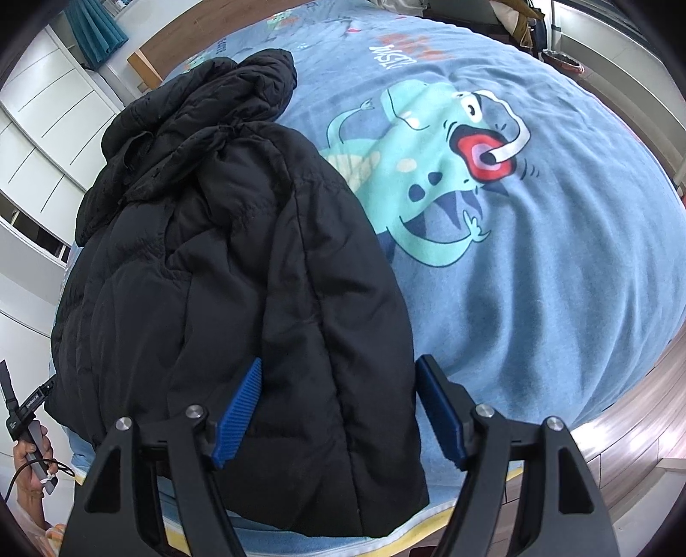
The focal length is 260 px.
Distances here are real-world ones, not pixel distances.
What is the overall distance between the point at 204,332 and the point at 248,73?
294mm

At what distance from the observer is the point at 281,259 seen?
13.5 cm

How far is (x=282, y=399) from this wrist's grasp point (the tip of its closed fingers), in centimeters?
3.9

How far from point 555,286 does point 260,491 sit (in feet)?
0.630

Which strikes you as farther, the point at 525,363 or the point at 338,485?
the point at 525,363

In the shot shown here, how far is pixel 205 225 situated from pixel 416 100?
0.230 metres

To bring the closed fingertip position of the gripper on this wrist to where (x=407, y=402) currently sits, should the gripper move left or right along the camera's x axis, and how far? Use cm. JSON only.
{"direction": "right", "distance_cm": 2.6}

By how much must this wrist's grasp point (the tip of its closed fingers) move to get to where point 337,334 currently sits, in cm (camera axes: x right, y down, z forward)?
(-0.2, -1.8, -2.3)

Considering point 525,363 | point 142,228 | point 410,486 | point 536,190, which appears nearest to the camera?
point 410,486

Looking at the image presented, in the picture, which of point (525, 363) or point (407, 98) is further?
point (407, 98)

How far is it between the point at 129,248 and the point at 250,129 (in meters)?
0.158

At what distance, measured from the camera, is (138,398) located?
122 millimetres

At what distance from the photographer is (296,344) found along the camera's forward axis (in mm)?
108

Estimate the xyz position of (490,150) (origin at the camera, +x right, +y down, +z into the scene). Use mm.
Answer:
(129, -119, 176)

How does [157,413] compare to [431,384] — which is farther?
[157,413]

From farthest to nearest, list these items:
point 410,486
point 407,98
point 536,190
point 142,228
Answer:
point 407,98 → point 142,228 → point 536,190 → point 410,486

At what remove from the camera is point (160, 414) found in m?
0.120

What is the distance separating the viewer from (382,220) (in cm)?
17.5

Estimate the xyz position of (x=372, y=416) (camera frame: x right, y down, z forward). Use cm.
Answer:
(1.3, 4.8, 9.1)

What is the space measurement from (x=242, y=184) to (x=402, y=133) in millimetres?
139

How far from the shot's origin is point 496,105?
0.609 ft

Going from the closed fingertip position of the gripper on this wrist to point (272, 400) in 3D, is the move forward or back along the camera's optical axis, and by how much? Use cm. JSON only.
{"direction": "back", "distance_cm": 2.7}

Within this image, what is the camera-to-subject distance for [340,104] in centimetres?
24.1

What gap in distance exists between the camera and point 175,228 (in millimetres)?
180

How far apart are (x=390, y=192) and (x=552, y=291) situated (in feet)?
0.425

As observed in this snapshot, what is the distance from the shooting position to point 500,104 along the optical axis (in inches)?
7.27

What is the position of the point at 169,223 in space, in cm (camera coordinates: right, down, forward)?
(-14.4, -5.6, 18.5)
